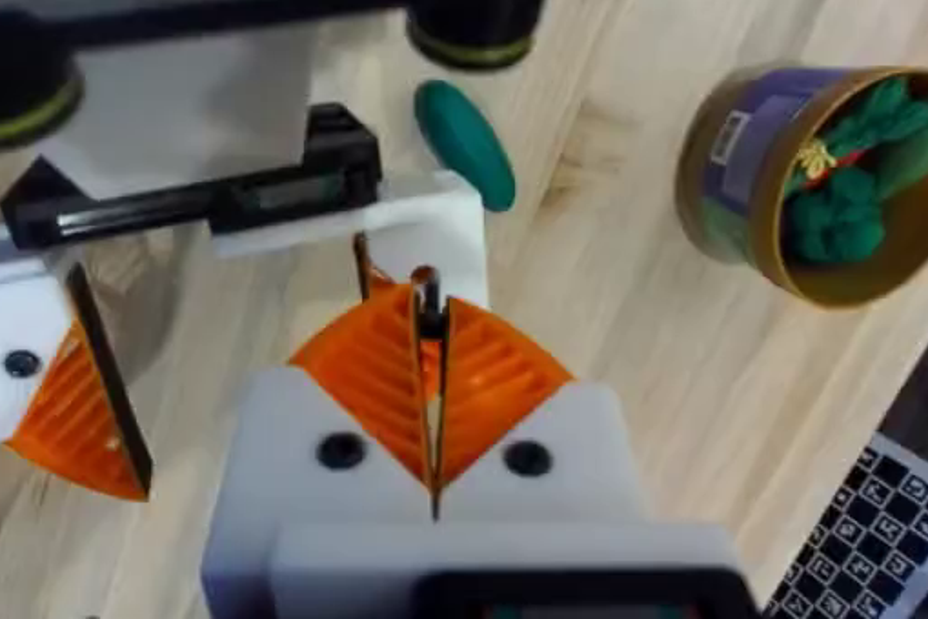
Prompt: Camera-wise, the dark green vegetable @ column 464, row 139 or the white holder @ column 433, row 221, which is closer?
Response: the white holder

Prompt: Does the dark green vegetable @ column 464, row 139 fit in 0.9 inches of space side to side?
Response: no

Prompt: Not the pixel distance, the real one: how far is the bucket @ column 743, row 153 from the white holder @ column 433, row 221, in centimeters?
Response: 26.2 centimeters

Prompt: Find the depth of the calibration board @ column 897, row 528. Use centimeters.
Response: 136.1 centimeters

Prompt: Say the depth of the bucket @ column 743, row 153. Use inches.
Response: 15.3 inches

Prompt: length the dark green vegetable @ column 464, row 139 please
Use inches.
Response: 3.5 inches

